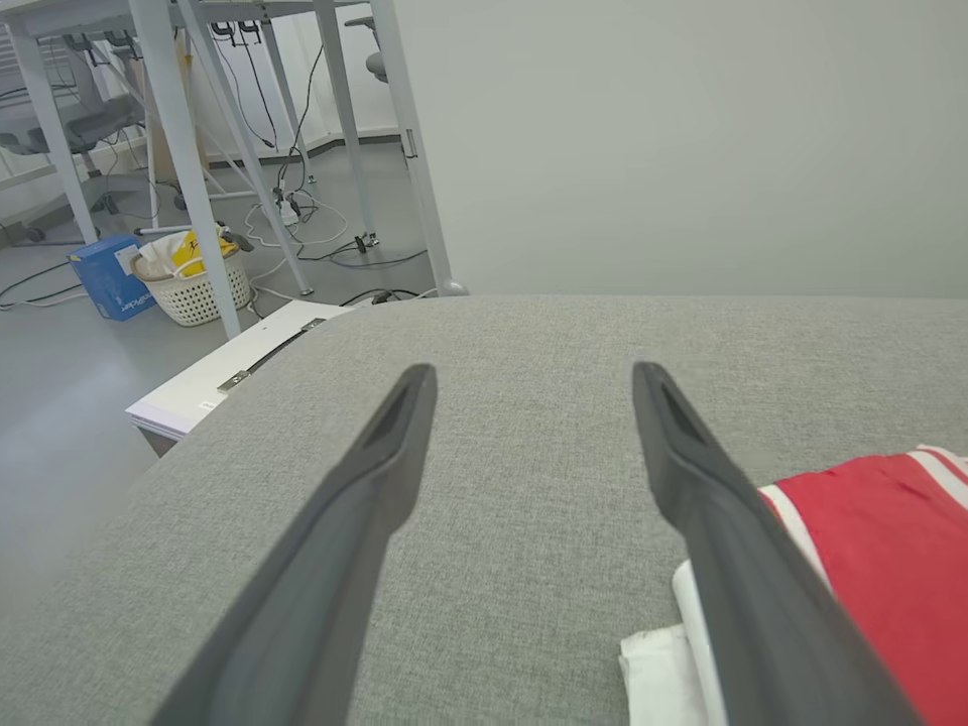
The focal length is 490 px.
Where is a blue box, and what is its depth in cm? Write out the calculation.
Position in the image: (100, 260)
Edges: (100, 240), (131, 316)
Span in the image = sqrt((131 - 100)**2 + (316 - 240)**2) = 82 px
True span ~ 21.4 cm
Distance from the camera = focal length * true span / span in the image = 490 * 21.4 / 82 = 127.9 cm
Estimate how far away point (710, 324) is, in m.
0.34
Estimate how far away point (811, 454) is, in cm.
22.7
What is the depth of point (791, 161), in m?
0.51
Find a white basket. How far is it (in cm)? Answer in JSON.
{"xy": [180, 293], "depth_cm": 121.6}
